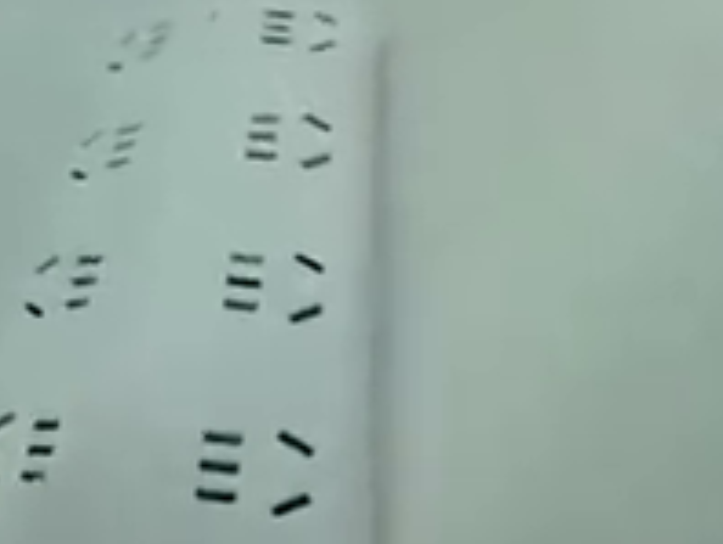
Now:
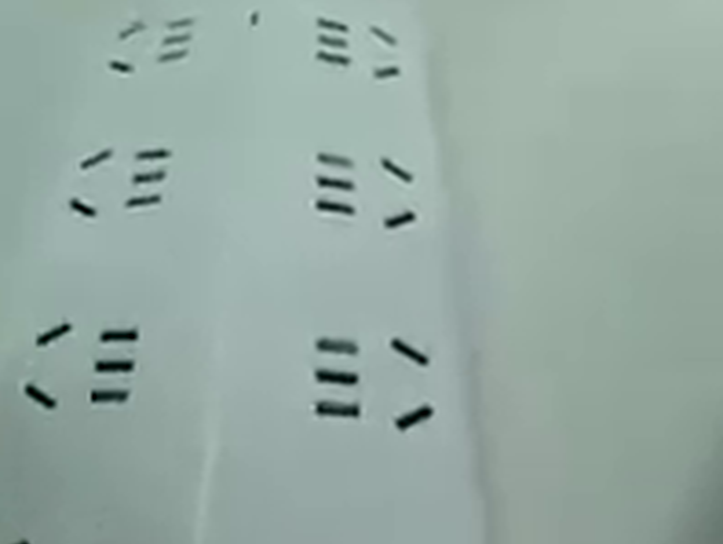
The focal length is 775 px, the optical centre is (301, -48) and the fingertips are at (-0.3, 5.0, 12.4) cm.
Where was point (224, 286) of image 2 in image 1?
[167, 219]
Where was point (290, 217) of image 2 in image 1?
[223, 166]
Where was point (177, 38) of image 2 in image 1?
[157, 39]
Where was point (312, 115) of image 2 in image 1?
[252, 85]
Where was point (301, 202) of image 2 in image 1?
[233, 154]
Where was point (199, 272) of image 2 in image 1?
[151, 213]
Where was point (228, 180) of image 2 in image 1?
[178, 142]
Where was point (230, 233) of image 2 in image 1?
[175, 182]
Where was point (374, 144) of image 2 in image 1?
[300, 103]
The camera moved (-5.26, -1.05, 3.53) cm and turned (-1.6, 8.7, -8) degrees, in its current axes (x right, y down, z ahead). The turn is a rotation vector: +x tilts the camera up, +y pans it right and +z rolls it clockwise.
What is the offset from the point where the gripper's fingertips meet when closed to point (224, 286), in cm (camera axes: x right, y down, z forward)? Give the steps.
Same point in image 1: (167, 219)
Lens distortion: noticeable, but triangulation still works here
Without the rotation = (167, 219) rotated by (1.6, -8.7, 8) degrees = (7, 176)
Disparity in x = 7 - 224 = -217 px
Pixels from centre = 7 - 301 = -294 px
Depth = (focal length * move right - pixels from centre * move ahead) / disparity = (775 * (-5.26) - (-294) * 3.53) / (-217) = (-4076.5 - (-1037.82)) / (-217) = -3038.68 / (-217) = 14.0 cm
Right of the camera: about -1.5 cm
Down from the camera: about 6.5 cm
From the fingertips = (right, down, depth) - fingertips = (-1.5, 6.5, 14.0) - (-0.3, 5.0, 12.4) = (-1.2, 1.5, 1.6) cm
Between the fingers? no
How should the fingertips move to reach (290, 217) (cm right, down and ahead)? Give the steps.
Same point in image 1: (223, 166)
Lens distortion: small
Without the rotation = (223, 166) rotated by (1.6, -8.7, 8) degrees = (74, 127)
Disparity in x = 74 - 290 = -216 px
Pixels from centre = 74 - 301 = -227 px
Depth = (focal length * move right - pixels from centre * move ahead) / disparity = (775 * (-5.26) - (-227) * 3.53) / (-216) = (-4076.5 - (-801.31)) / (-216) = -3275.19 / (-216) = 15.2 cm
Right of the camera: about -0.2 cm
Down from the camera: about 5.4 cm
From the fingertips = (right, down, depth) - fingertips = (-0.2, 5.4, 15.2) - (-0.3, 5.0, 12.4) = (0.1, 0.4, 2.8) cm
Between the fingers? no
